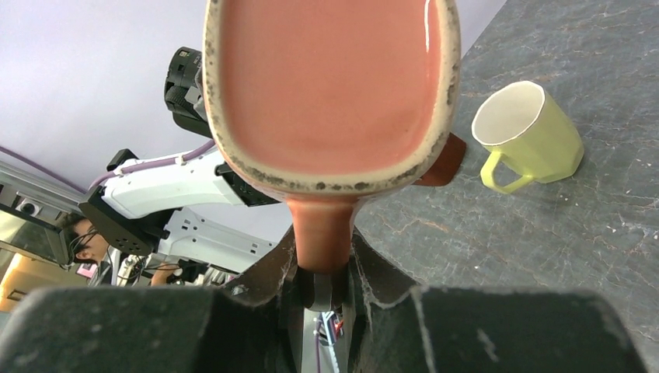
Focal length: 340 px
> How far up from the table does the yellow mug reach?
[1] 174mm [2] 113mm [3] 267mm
[2]
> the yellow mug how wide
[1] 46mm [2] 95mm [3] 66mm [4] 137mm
[2]
